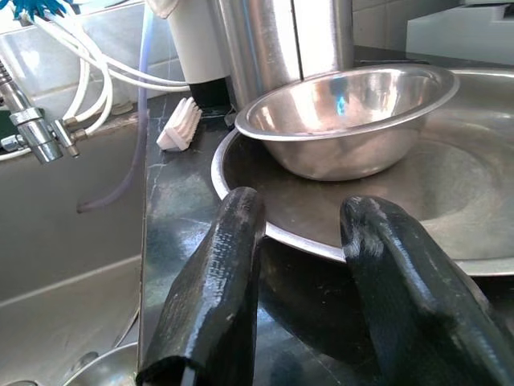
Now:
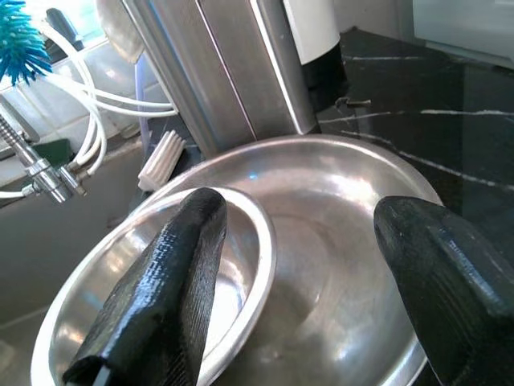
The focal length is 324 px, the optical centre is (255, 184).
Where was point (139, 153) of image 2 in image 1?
[132, 129]
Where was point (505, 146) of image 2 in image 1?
out of view
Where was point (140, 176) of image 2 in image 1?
[165, 128]
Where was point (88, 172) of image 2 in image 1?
[86, 132]
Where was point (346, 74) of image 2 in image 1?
hidden
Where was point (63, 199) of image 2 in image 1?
[50, 158]
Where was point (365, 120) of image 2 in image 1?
hidden
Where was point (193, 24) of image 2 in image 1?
out of view
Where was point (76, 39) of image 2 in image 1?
[74, 2]
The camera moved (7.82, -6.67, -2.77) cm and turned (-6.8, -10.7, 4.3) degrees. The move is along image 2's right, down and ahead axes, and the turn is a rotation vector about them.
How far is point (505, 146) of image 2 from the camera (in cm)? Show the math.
Same point in image 1: out of view, so can't triangulate
Estimated depth ≈ 19.5 cm
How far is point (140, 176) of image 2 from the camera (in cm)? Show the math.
Same point in image 1: (165, 128)
Lens distortion: small
Without the rotation = (165, 128) rotated by (6.8, 10.7, -4.3) degrees = (221, 95)
Shift in x = 221 − 140 = 81 px
Pixels from centre = 221 − 255 = -34 px
Depth = (focal length × move right − pixels from centre × move ahead) / shift = (324 × 7.82 − (-34) × (-2.77)) / 81 = (2533.68 − 94.18) / 81 = 2439.5 / 81 = 30.1 cm
